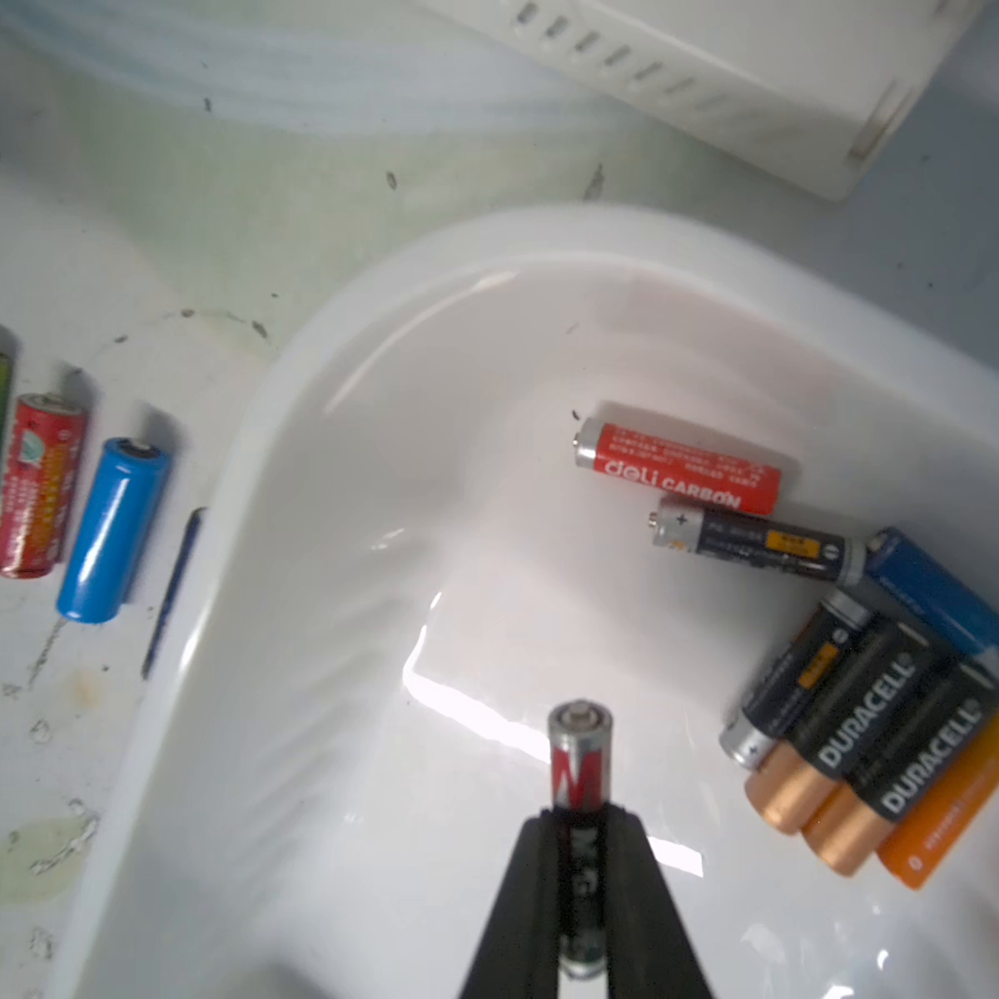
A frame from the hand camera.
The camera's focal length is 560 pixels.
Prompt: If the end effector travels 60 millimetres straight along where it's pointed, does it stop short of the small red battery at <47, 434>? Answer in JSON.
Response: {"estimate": true}

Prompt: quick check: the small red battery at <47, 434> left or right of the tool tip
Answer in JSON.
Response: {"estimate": "left"}

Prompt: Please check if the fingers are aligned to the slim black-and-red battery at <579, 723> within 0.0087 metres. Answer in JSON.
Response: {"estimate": false}

